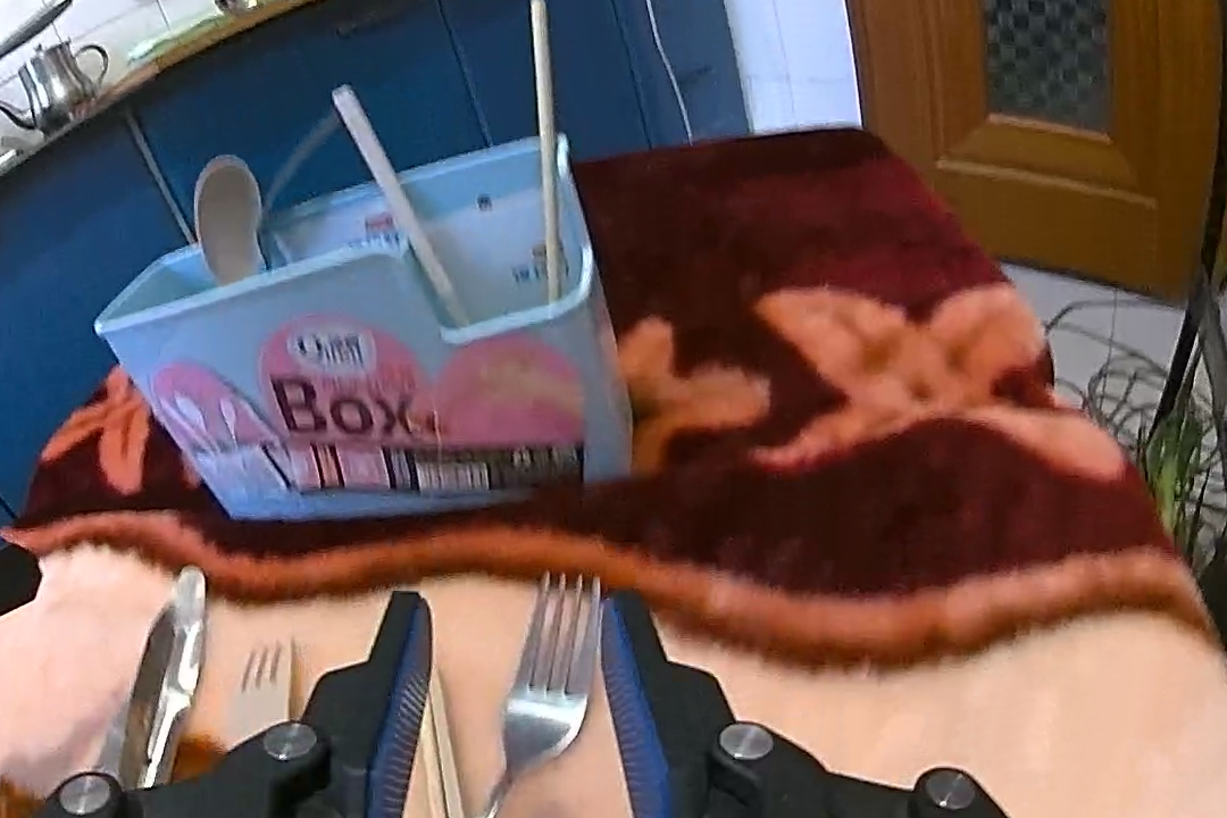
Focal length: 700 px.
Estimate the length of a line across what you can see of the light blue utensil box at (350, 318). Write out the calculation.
True size ≈ 12.8 cm
Opposite edges: (321, 199), (400, 513)
Apparent size = sqrt((400 - 321)^2 + (513 - 199)^2) = 324 px
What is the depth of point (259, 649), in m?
0.23
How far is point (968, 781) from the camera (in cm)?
6.5
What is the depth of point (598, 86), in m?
1.12
